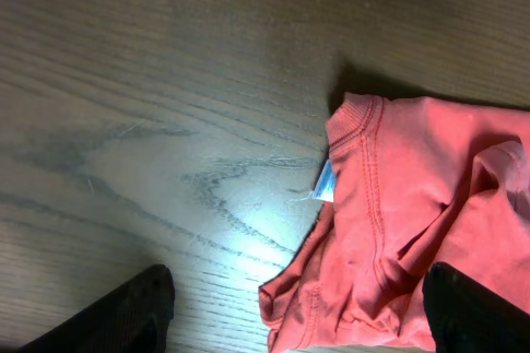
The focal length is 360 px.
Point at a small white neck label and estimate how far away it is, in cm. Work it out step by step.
Location: (324, 183)
Opposite edges: (322, 200), (326, 160)
Size in pixels = √((326 - 322)² + (200 - 160)²) = 40 px
Actual size ≈ 2.7 cm
Distance from the camera = focal length × actual size / size in pixels = 360 × 2.7 / 40 = 24.3 cm
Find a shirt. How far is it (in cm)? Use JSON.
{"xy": [494, 200], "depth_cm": 19.1}
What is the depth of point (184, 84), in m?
0.214
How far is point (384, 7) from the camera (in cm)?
20.8
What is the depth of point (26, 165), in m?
0.222
